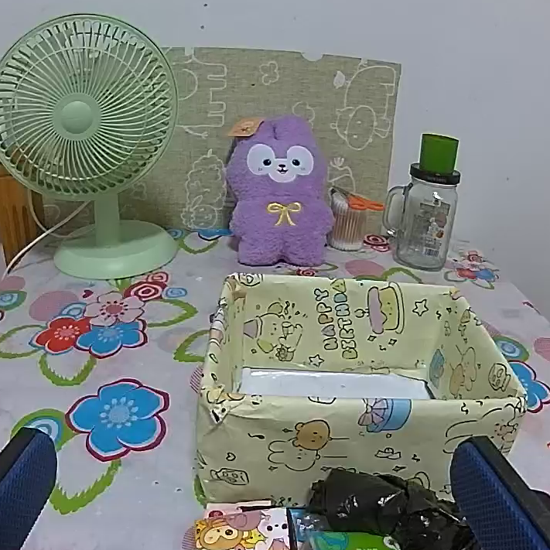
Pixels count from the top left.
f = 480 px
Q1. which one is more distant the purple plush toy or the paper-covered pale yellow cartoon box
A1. purple plush toy

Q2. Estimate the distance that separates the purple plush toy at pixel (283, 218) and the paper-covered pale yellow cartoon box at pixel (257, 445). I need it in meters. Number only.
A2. 0.40

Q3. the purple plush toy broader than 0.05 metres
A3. Yep.

